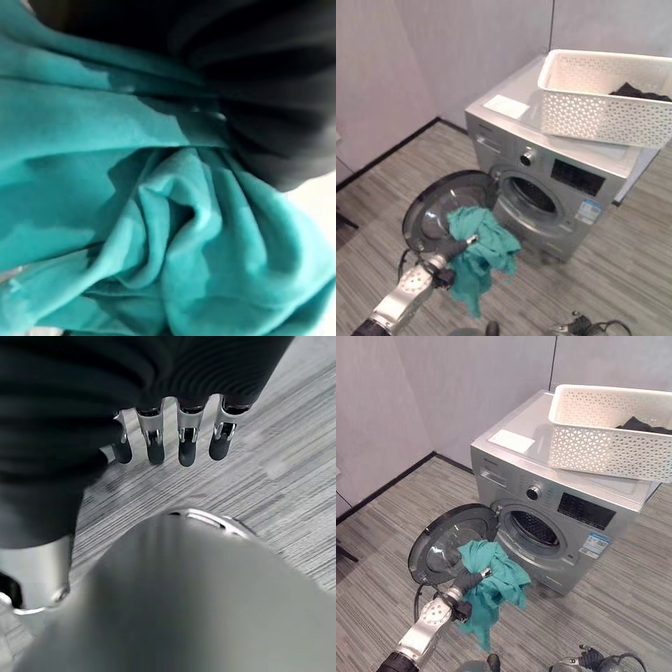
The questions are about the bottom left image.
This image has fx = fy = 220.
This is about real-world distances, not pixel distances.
Query: What distance separates the point at column 246, row 515 from the point at column 98, row 377?
Result: About 513 millimetres.
Query: Is it the point at column 264, row 360 or the point at column 134, row 608 that's closer to the camera?
Result: The point at column 264, row 360.
Query: Need depth of the point at column 324, row 459 from the camera.
Result: About 501 millimetres.
Query: Estimate the camera's range to the point at column 98, row 377.
Result: About 53 millimetres.
Query: How far are the point at column 134, row 608 and the point at column 99, row 646 from each other?
Result: About 27 millimetres.
Query: depth check: the point at column 246, row 515 beyond the point at column 178, row 399?
Result: Yes.
Query: How far apart, point to point, are the point at column 178, row 399 and the point at column 264, row 360?
Result: About 31 millimetres.
Query: Report the depth value at the point at column 99, row 646.
Result: About 121 millimetres.
